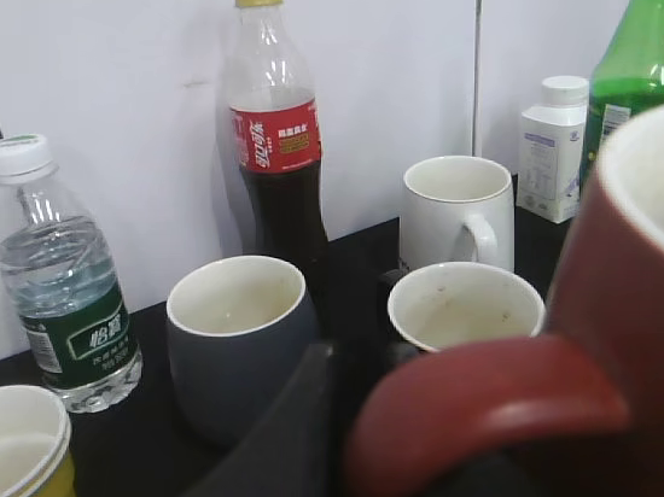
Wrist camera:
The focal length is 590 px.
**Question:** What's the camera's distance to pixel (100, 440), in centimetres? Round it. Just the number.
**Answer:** 35

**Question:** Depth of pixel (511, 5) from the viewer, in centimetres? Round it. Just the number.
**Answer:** 53

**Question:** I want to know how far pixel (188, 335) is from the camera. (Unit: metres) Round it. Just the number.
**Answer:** 0.31

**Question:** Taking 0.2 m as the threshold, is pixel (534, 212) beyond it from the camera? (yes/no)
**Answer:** Yes

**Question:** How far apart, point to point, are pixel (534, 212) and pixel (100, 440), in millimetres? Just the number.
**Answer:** 403

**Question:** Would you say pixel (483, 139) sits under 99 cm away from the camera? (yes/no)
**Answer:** Yes

